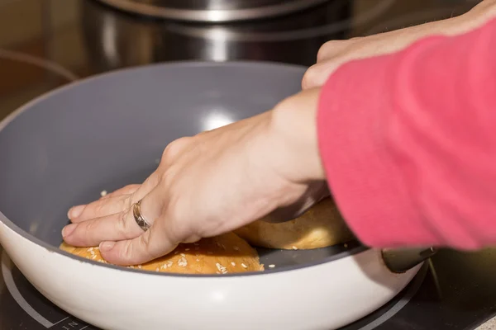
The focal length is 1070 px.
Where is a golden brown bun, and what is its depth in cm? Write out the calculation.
Position in the image: (194, 257)
Opposite edges: (60, 247), (257, 257)
Span in the image = √((257 - 60)² + (257 - 247)²) = 197 px
Real span ≈ 12.7 cm
Distance from the camera = focal length × real span / span in the image = 1070 × 12.7 / 197 = 69.0 cm
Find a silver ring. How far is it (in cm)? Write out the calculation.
Position in the image: (140, 217)
Opposite edges: (135, 204), (145, 231)
Span in the image = √((145 - 135)² + (231 - 204)²) = 29 px
Real span ≈ 1.8 cm
Distance from the camera = focal length × real span / span in the image = 1070 × 1.8 / 29 = 66.4 cm
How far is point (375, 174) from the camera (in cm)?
51.8
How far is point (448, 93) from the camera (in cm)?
49.8
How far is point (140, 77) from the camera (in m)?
0.843
